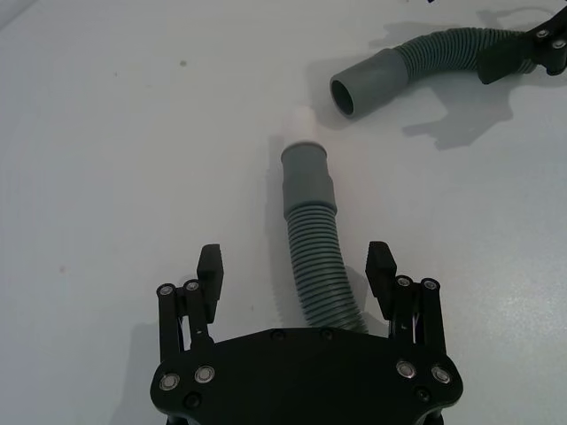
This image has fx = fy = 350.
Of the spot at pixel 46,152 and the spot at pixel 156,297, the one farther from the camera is the spot at pixel 46,152.
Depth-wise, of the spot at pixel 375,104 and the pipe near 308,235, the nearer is the pipe near 308,235.
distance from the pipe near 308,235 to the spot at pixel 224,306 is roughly 45 mm
